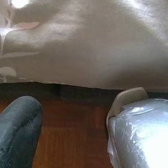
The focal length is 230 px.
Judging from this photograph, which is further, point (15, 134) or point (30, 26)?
point (30, 26)

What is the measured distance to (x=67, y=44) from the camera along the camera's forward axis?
0.664ft

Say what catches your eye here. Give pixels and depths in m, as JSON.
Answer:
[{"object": "wooden floor", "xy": [69, 164], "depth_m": 0.652}]

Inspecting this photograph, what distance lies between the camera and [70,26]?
0.193 meters

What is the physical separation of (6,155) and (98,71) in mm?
175

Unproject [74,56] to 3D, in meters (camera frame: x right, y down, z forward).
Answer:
(-0.008, -0.025, 0.212)

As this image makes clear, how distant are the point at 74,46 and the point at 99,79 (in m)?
0.060

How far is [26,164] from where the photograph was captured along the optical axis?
7.8cm

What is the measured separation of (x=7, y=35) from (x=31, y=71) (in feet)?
0.166

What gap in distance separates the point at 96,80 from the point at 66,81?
3.7 centimetres

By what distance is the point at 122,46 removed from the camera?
0.196 meters

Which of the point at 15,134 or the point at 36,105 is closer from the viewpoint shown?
the point at 15,134

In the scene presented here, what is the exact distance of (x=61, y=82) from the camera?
0.895 ft

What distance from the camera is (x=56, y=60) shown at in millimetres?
220

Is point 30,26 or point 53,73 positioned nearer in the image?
point 30,26

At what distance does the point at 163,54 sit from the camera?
0.638ft

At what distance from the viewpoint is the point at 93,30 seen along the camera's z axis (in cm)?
19.1

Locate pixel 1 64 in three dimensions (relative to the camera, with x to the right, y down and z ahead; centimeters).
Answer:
(-8.4, -2.0, 23.6)
